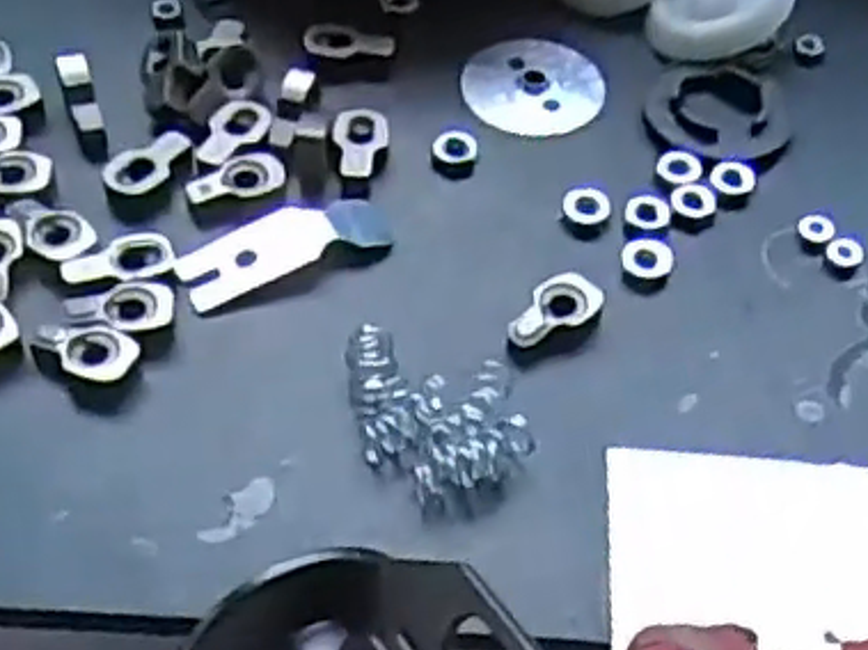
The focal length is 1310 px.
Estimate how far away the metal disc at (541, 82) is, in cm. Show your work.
Edge pixels: (459, 86), (606, 86)
Real size ≈ 4.8 cm
Apparent size = 606 − 459 = 147 px
Distance from the camera = focal length × real size / apparent size = 1310 × 4.8 / 147 = 42.8 cm
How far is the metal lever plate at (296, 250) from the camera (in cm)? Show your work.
Edge pixels: (182, 283), (379, 211)
Real size ≈ 6.0 cm
Apparent size = √((379 − 182)² + (283 − 211)²) = 210 px
Distance from the camera = focal length × real size / apparent size = 1310 × 6.0 / 210 = 37.4 cm
